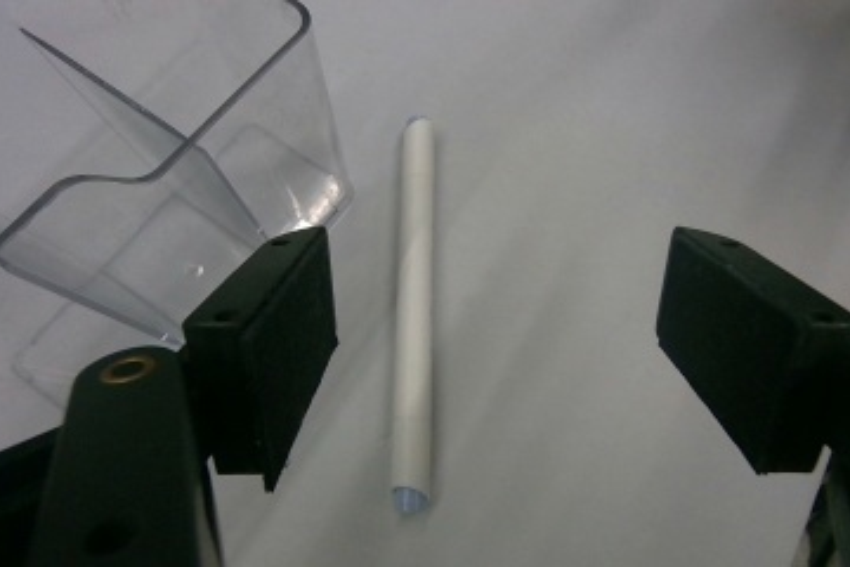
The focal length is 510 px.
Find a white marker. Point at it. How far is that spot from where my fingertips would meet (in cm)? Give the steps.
Where the fingertips would meet: at (485, 261), depth ~ 10.8 cm
White marker: at (412, 365), depth ~ 18.4 cm
Forward = object depth - fingertip depth = 18.4 - 10.8 = 7.6 cm
Right of the fingertips ~ -2.3 cm
Down from the fingertips ~ 3.4 cm
Distance = sqrt(forward**2 + right**2 + down**2) = sqrt(7.6**2 + (-2.3)**2 + 3.4**2) = 8.6 cm
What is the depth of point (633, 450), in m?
0.18
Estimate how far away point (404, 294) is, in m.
0.19
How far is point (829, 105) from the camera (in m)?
0.23
